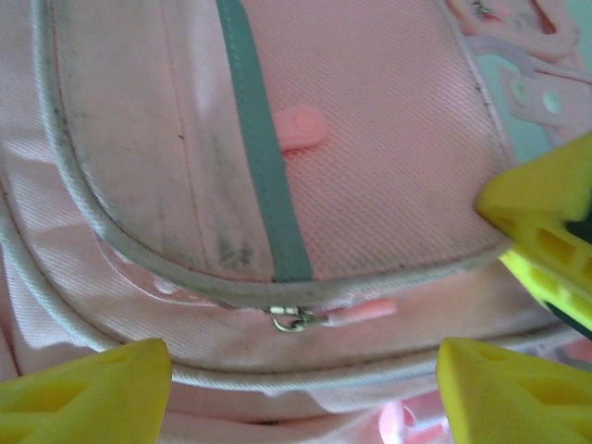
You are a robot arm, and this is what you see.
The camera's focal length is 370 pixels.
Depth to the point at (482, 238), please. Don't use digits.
twelve centimetres
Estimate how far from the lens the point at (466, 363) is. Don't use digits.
eight centimetres
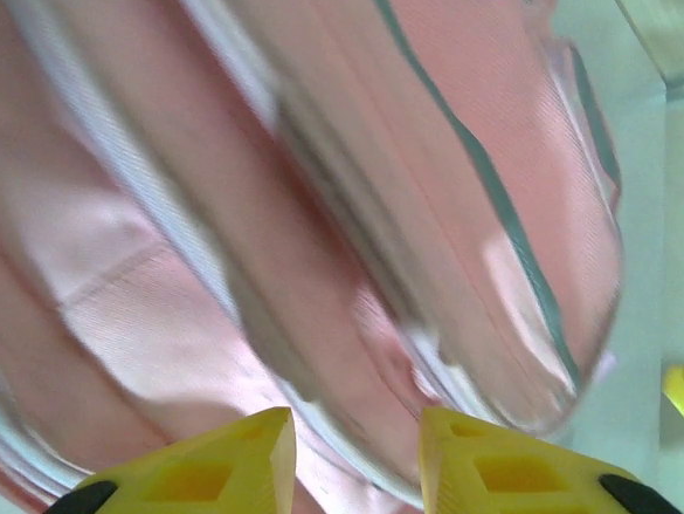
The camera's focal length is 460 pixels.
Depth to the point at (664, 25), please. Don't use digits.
sixty-three centimetres
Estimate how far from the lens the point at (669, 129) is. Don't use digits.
seventy-four centimetres
